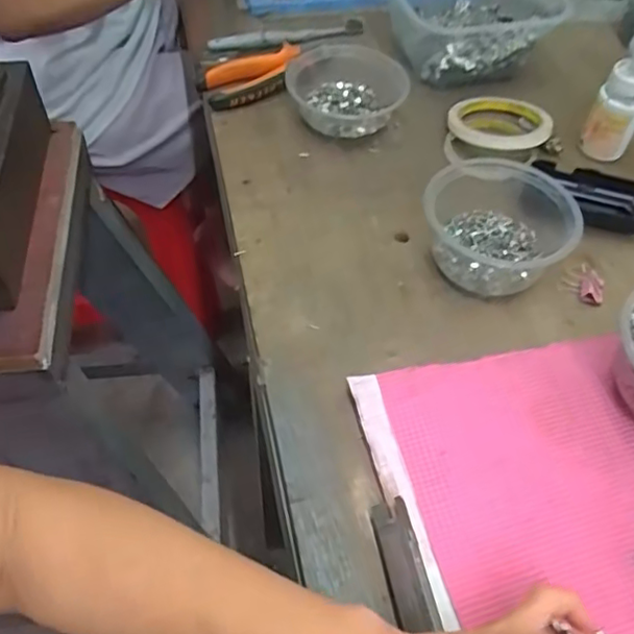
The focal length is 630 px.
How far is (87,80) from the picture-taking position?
2.732ft

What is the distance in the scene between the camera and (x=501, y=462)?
403 mm

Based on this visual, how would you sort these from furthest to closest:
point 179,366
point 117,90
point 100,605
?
point 179,366 > point 117,90 > point 100,605

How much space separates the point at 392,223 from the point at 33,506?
35.0 centimetres

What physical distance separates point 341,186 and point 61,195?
0.872ft

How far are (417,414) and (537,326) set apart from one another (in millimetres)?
135

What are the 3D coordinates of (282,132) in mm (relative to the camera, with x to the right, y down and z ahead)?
(-33, -176, 603)

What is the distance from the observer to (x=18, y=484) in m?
0.33

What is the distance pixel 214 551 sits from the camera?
1.054 ft

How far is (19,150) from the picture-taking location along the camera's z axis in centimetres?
57.1

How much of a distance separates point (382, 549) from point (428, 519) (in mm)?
36

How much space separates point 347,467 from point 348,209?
23.9 centimetres

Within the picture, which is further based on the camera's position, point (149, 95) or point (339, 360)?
point (149, 95)

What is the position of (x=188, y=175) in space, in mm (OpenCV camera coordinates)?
(-199, -219, 975)

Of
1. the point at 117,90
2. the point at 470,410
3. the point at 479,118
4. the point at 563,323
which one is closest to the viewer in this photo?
the point at 470,410

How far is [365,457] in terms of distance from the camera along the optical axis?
1.349 feet

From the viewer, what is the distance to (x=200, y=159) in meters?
0.95

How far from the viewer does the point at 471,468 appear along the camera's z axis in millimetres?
400

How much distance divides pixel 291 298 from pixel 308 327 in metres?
0.03

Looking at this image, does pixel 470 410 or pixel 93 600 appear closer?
pixel 93 600

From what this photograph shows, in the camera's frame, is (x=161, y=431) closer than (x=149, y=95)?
No

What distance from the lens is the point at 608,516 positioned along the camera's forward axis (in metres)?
0.39

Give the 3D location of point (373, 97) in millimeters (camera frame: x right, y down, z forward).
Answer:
(58, -225, 645)
